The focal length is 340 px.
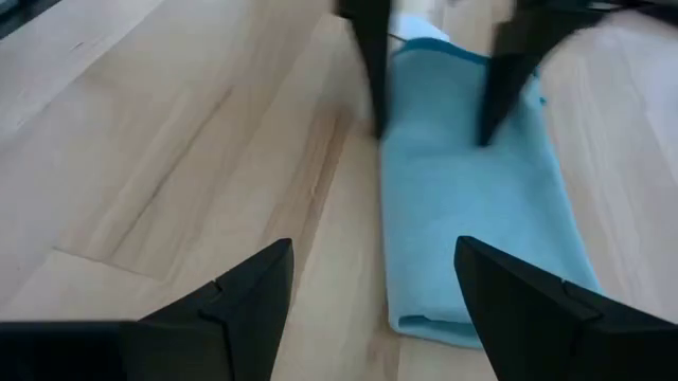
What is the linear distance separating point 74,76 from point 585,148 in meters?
0.317

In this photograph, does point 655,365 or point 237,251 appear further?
point 237,251

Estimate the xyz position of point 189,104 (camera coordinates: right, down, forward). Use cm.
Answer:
(-8.0, -4.7, 18.0)

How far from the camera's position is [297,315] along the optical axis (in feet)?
0.446

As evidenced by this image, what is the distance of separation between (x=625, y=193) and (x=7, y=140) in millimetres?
341

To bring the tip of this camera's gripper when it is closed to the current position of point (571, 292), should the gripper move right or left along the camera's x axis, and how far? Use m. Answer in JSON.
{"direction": "right", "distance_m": 0.036}

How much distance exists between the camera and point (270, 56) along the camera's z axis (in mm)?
215

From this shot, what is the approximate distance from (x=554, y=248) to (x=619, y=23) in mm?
357

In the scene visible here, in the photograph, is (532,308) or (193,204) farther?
(193,204)

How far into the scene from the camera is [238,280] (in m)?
0.074

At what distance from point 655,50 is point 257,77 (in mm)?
424

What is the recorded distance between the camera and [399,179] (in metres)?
0.182

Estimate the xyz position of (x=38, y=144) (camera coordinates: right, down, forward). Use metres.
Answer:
(-0.132, -0.021, 0.149)

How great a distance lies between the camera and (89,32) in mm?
191

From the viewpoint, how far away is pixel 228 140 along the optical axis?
0.570 ft

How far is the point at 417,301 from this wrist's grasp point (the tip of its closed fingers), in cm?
5.1

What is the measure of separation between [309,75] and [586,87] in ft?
0.786

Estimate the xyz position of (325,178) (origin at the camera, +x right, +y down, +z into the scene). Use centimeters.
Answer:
(-0.7, -0.7, 17.5)

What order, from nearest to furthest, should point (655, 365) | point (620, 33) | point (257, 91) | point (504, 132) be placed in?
point (655, 365) < point (257, 91) < point (504, 132) < point (620, 33)

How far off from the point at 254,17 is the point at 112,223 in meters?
0.166

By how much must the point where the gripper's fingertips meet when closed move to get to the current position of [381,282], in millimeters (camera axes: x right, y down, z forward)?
(8, 21, 43)

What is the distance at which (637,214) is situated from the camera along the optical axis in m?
0.216

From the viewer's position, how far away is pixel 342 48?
237 millimetres

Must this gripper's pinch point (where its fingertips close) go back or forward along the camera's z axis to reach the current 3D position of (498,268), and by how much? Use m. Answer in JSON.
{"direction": "back", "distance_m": 0.028}

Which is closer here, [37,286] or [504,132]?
[37,286]

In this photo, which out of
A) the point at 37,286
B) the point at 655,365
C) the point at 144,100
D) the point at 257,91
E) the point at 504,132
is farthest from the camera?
the point at 504,132

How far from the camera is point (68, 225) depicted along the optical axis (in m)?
0.134
